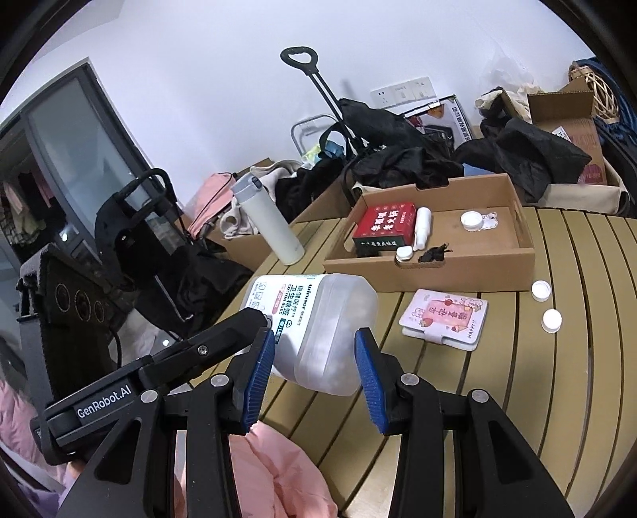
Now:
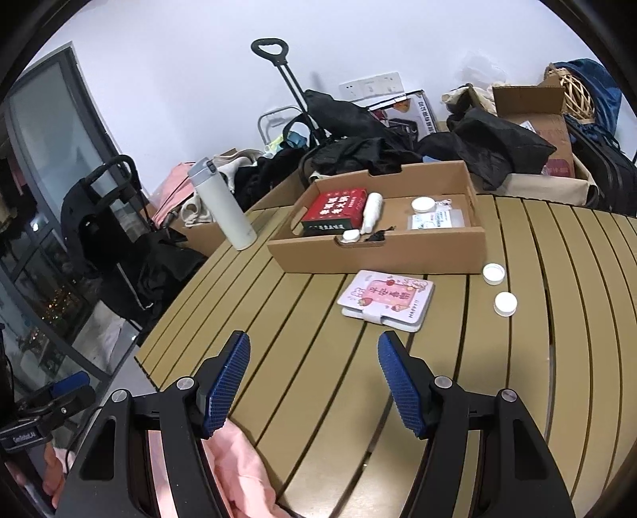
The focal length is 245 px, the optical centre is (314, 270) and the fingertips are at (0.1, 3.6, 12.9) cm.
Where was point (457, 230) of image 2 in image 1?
[511, 252]
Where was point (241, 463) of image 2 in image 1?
[306, 481]
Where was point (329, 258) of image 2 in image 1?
[387, 277]
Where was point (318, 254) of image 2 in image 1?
[376, 273]
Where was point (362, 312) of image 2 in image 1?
[424, 333]
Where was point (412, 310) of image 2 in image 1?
[471, 331]
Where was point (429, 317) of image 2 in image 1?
[484, 336]
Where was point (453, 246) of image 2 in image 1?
[506, 266]
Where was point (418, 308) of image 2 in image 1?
[476, 328]
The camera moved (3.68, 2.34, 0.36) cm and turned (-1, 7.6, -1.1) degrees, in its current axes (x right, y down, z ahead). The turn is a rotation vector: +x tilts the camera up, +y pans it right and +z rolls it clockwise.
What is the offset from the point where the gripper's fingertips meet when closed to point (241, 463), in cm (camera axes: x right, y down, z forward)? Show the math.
Match in image 1: (306, 481)
Lens distortion: too large to triangulate
Depth ~ 18.4 cm
Right of the camera ~ -7.4 cm
Down from the camera ~ 19.7 cm
From the fingertips = (right, down, depth) - fingertips = (-7.4, 19.7, 18.4) - (0.1, 3.6, 12.9) = (-7.5, 16.1, 5.5) cm
Would closing now pinch that exact spot? no
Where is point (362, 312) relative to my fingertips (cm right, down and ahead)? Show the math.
Match in image 1: (424, 333)
Lens distortion: too large to triangulate
Depth ~ 27.5 cm
Right of the camera = (x - centre x) * depth / focal length = (362 - 314) * 27.5 / 245 = 5.4 cm
Down from the camera = (y - centre y) * depth / focal length = (312 - 270) * 27.5 / 245 = 4.7 cm
From the fingertips = (right, down, depth) - fingertips = (5.4, 4.7, 27.5) - (0.1, 3.6, 12.9) = (5.3, 1.1, 14.6) cm
Would closing now pinch that exact spot? no
